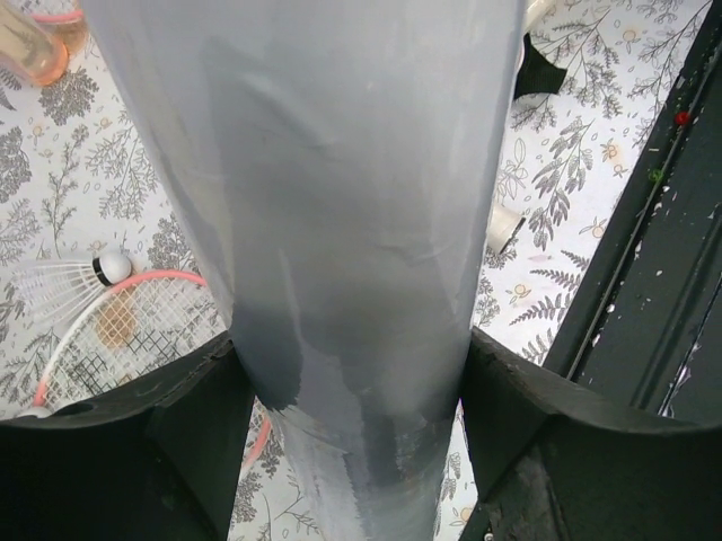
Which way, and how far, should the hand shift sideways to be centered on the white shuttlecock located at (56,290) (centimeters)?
left by 24.5
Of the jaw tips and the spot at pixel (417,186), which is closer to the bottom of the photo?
the jaw tips
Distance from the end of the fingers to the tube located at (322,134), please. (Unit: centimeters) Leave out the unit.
9.9
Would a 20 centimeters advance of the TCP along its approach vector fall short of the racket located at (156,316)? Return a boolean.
false
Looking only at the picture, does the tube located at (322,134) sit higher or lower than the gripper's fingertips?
higher
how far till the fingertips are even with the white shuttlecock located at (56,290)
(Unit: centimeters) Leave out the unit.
13.4
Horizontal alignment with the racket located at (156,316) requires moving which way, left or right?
left
